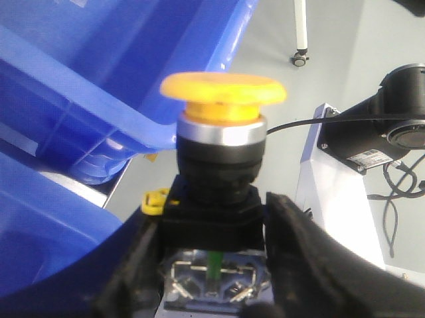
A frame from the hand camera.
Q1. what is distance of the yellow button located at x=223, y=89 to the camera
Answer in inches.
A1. Roughly 3 inches.

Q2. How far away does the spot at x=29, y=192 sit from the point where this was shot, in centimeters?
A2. Roughly 15 centimeters.

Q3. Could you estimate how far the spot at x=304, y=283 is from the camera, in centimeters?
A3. Roughly 7 centimeters.

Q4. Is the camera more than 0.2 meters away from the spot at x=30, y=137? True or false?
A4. True.

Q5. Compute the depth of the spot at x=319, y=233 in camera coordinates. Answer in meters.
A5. Roughly 0.09 meters.

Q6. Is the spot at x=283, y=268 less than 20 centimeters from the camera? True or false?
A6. True.

